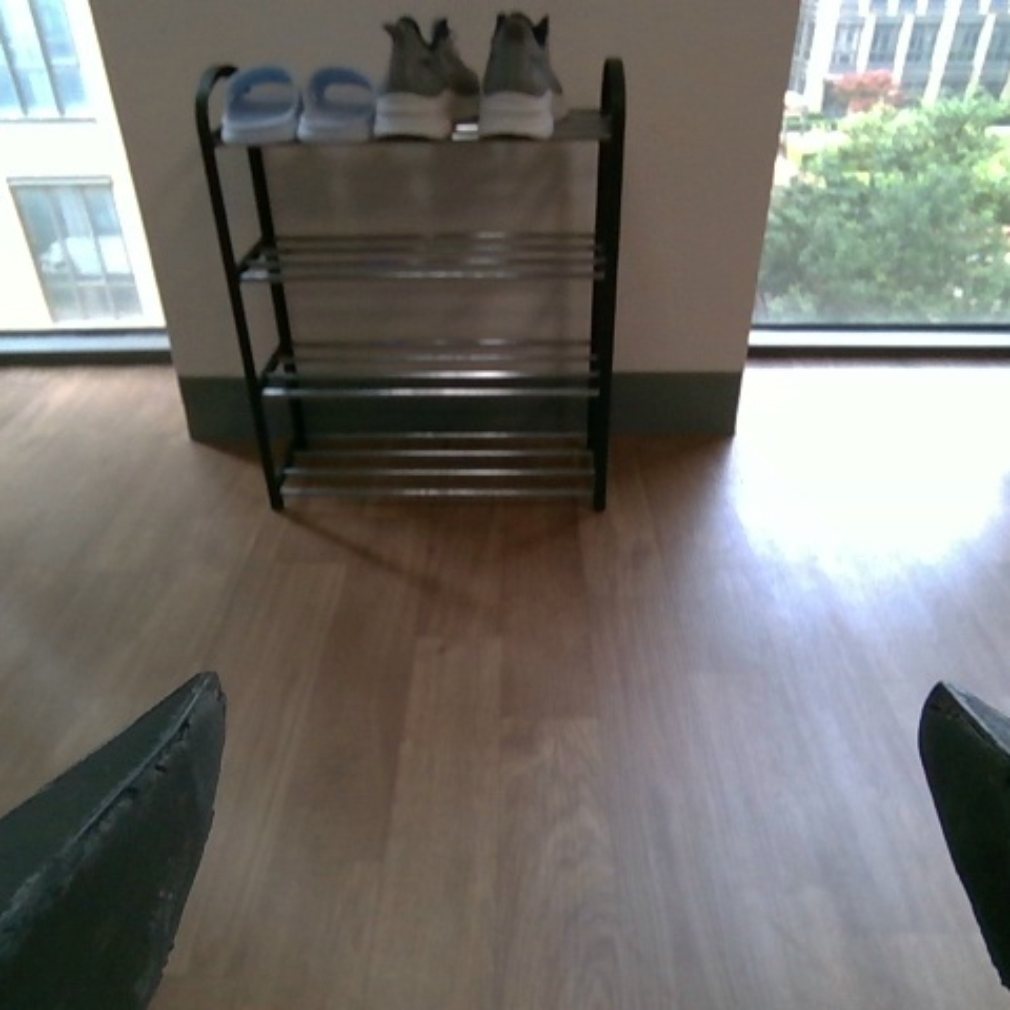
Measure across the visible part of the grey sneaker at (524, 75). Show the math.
Real span ≈ 8.0 cm
Edges: (485, 75), (552, 75)
Span in pixels = 552 − 485 = 67 px
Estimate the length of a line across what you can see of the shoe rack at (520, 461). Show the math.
Real span ≈ 52.6 cm
Edges: (226, 285), (615, 285)
Span in pixels = 615 − 226 = 389 px
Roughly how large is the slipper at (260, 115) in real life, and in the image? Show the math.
Real span ≈ 9.4 cm
Edges: (256, 144), (268, 65)
Span in pixels = √((268 − 256)² + (144 − 65)²) = 80 px
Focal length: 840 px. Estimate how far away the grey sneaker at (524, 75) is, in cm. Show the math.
Depth = focal length × real span / span in pixels = 840 × 8.0 / 67 = 100.3 cm
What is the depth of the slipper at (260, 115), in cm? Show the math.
Depth = focal length × real span / span in pixels = 840 × 9.4 / 80 = 98.7 cm
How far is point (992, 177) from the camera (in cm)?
150.0
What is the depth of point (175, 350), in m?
1.35
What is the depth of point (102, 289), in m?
1.65
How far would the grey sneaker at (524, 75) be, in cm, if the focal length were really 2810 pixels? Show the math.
Depth = focal length × real span / span in pixels = 2810 × 8.0 / 67 = 335.5 cm
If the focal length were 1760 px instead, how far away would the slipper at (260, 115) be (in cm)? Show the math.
Depth = focal length × real span / span in pixels = 1760 × 9.4 / 80 = 206.8 cm
